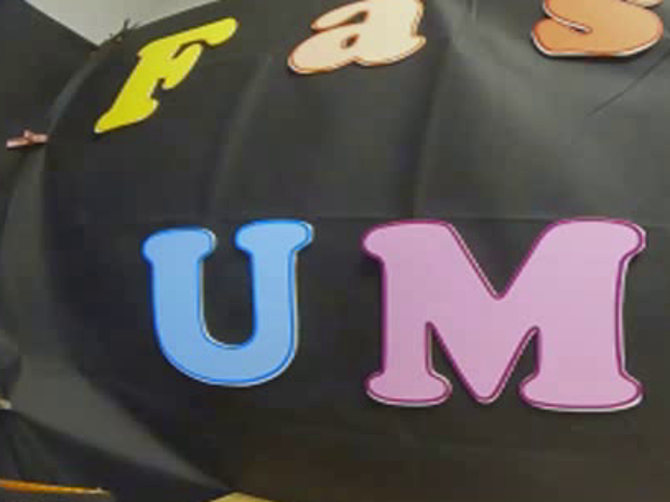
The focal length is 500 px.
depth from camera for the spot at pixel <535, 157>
56 cm
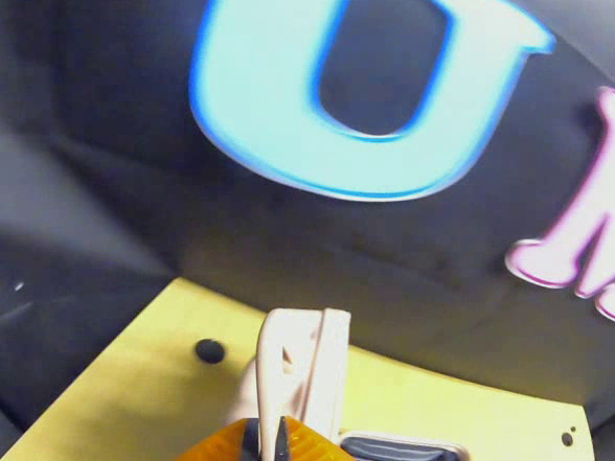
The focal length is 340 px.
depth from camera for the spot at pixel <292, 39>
24 cm
